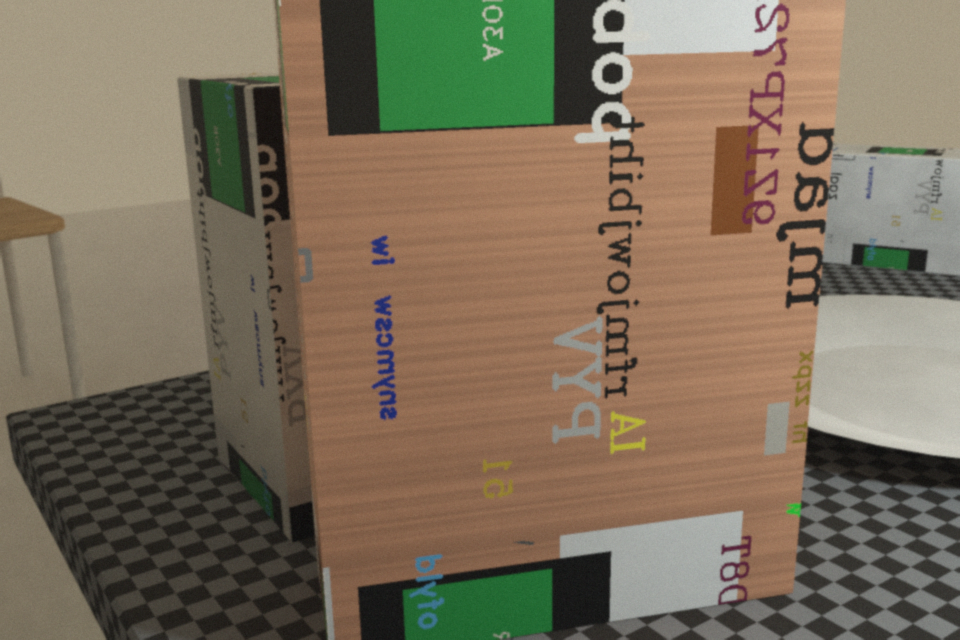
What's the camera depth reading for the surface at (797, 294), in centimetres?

30.4 cm

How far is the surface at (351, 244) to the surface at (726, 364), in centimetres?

12.5 cm

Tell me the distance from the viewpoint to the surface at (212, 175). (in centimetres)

38.2 cm

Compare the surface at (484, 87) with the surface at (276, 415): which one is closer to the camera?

the surface at (484, 87)

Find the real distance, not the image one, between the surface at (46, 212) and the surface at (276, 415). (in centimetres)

200.8 cm

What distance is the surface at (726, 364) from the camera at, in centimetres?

30.6 cm

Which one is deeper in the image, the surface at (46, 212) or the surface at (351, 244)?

the surface at (46, 212)

